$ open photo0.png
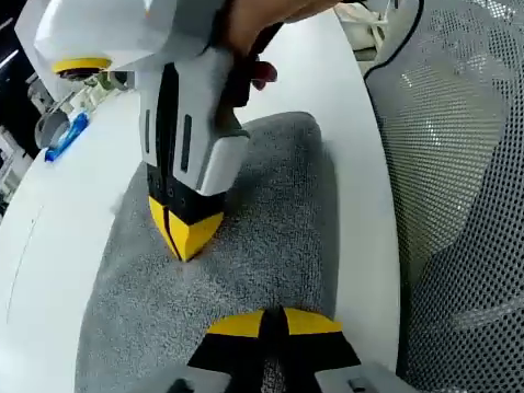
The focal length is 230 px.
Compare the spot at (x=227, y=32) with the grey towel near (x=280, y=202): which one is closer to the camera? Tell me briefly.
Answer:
Closer: the spot at (x=227, y=32)
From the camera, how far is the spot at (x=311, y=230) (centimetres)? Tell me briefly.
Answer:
13.5 centimeters from the camera.
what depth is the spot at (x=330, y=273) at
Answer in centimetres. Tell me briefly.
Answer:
12.2 centimeters from the camera.
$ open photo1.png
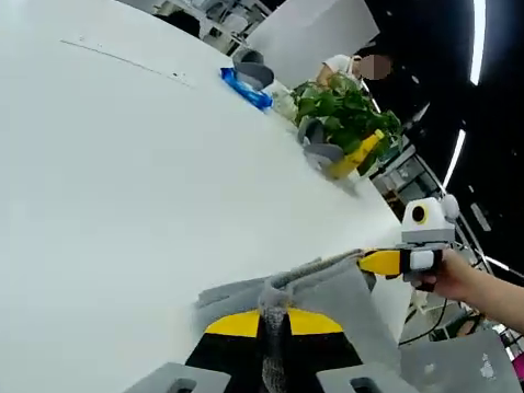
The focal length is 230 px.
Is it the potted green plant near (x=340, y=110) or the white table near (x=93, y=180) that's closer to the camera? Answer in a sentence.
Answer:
The white table sits closer.
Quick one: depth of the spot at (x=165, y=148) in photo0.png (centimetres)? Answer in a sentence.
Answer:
The depth is 12.1 centimeters.
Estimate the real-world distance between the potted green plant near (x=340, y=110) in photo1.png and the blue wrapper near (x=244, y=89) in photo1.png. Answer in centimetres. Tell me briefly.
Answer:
Roughly 28.9 centimeters in a straight line.
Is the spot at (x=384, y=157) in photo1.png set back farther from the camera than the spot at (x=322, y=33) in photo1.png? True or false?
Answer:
false
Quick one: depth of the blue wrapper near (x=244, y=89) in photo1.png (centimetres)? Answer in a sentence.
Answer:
It's about 58.1 centimeters away.
